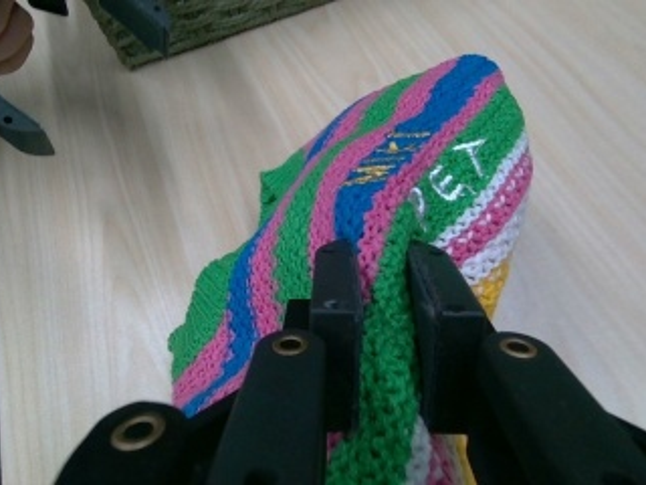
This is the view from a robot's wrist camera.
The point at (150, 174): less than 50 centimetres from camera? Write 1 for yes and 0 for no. 1
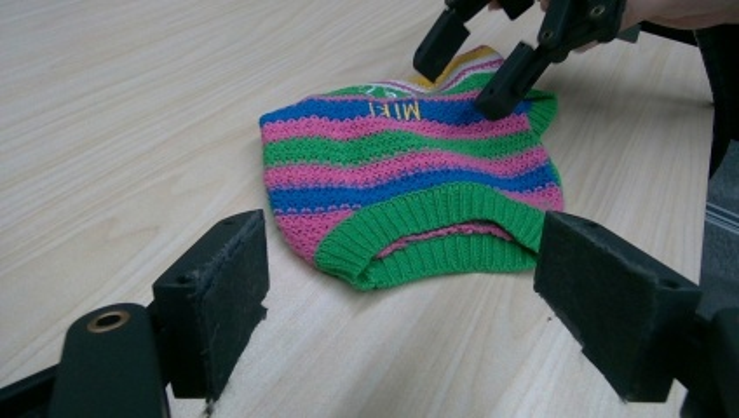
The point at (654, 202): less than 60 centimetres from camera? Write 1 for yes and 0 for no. 1
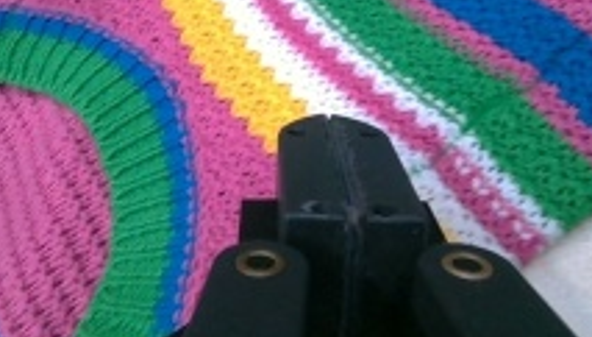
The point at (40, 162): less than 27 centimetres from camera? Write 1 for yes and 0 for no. 1
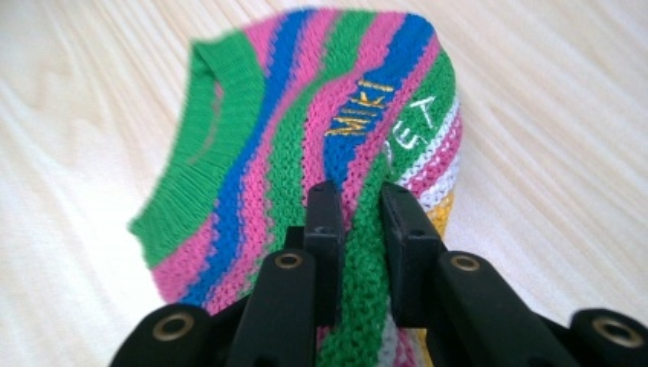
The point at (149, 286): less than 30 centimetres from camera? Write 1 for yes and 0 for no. 1
